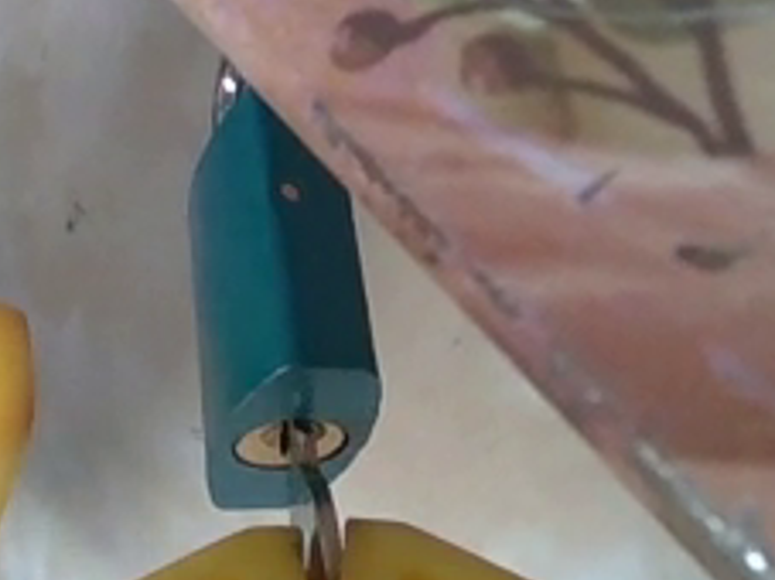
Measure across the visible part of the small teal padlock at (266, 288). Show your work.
Physical span: about 1.3 cm
Endpoints: (194, 294), (365, 282)
Apparent span = sqrt((365 - 194)^2 + (294 - 282)^2) = 171 px
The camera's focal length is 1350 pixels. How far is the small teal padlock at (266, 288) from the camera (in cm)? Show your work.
Distance = focal length * physical span / apparent span = 1350 * 1.3 / 171 = 10.3 cm
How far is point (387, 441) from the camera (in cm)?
16.7
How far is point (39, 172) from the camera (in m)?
0.250
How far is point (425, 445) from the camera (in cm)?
16.2
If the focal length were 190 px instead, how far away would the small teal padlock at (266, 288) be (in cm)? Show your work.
Distance = focal length * physical span / apparent span = 190 * 1.3 / 171 = 1.4 cm
